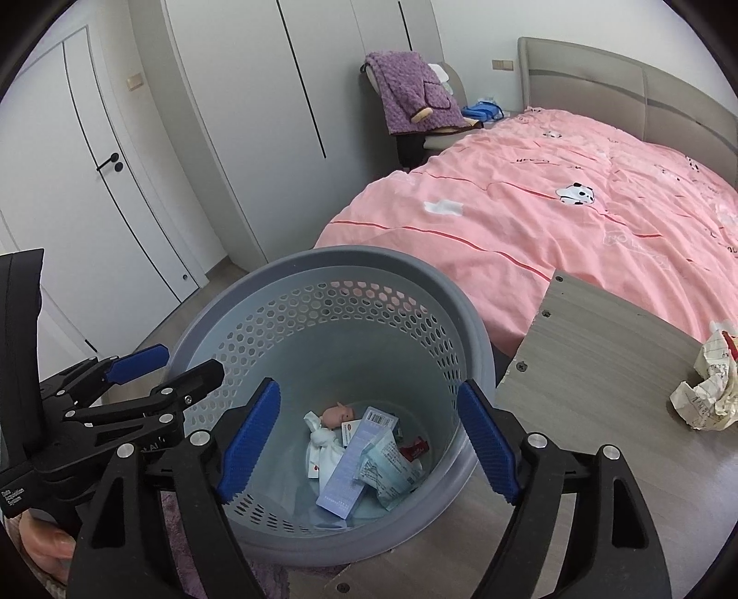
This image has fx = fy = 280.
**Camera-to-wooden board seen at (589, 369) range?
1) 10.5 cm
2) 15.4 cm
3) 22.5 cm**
2) 15.4 cm

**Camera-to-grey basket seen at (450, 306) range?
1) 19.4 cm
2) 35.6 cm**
1) 19.4 cm

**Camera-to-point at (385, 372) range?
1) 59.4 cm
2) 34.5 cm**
2) 34.5 cm

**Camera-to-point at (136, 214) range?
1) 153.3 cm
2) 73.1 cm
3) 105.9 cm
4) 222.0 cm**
3) 105.9 cm

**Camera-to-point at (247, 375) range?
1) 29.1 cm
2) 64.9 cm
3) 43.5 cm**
1) 29.1 cm

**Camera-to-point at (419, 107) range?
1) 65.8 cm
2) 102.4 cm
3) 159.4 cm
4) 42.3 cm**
2) 102.4 cm

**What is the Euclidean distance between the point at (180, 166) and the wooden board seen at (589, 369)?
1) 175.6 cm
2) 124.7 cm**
1) 175.6 cm

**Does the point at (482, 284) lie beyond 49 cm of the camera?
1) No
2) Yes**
1) No

